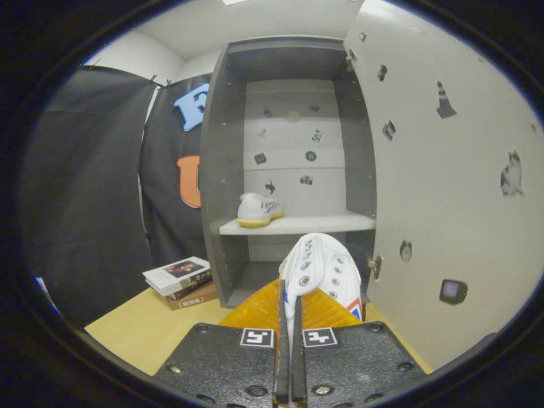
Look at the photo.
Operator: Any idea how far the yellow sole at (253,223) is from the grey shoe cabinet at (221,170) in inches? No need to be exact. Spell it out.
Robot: seven inches
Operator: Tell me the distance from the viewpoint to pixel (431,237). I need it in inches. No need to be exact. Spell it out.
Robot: seven inches
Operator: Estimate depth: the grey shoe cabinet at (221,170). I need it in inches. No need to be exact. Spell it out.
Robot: seventeen inches
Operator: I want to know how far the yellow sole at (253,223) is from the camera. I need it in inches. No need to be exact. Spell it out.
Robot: fourteen inches
